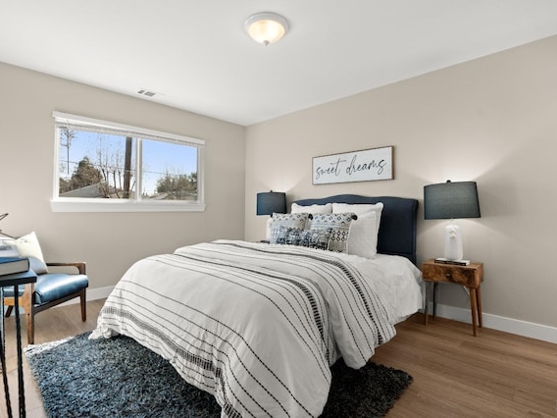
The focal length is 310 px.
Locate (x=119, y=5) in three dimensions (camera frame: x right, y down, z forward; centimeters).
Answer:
(-113, -144, 219)

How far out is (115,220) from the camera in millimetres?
3815

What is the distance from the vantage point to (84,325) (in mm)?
2822

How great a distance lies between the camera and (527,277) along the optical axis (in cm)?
267

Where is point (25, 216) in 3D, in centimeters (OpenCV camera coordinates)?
(-258, 8, 315)

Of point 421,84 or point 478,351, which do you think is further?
point 421,84

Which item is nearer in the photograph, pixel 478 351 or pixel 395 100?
pixel 478 351

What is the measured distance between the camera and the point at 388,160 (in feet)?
11.4

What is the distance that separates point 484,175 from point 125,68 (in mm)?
3635

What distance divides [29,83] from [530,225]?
4.92 metres

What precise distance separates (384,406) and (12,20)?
367 cm

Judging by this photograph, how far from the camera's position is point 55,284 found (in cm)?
257

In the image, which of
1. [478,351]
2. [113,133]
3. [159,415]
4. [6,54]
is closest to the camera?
[159,415]

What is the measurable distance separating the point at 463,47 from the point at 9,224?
459 cm

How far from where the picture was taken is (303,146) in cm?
436

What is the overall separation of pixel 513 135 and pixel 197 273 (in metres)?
2.88

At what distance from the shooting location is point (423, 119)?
3272 millimetres

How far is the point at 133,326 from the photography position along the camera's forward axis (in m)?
2.16

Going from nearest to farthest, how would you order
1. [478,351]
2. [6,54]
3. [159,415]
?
[159,415] < [478,351] < [6,54]

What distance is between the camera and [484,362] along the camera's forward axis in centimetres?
220

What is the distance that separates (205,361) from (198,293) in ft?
1.19

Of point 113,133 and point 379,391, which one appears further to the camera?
point 113,133

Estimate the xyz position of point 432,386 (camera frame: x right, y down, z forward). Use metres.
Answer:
(0.94, 1.08, 1.90)
